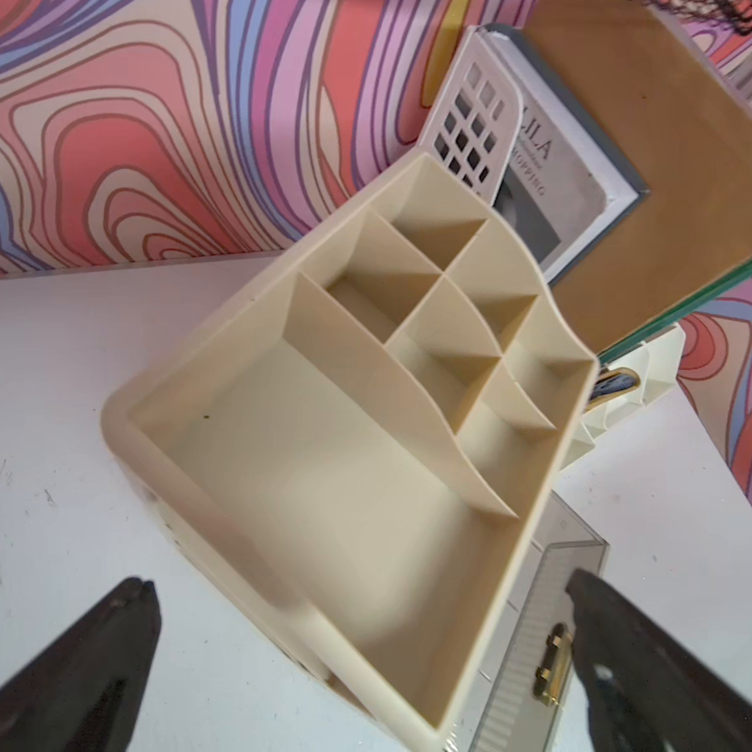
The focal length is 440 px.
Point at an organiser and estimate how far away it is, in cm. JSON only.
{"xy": [345, 437], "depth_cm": 21.0}
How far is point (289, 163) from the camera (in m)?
0.46
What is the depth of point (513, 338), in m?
0.23
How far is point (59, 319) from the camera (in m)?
0.42
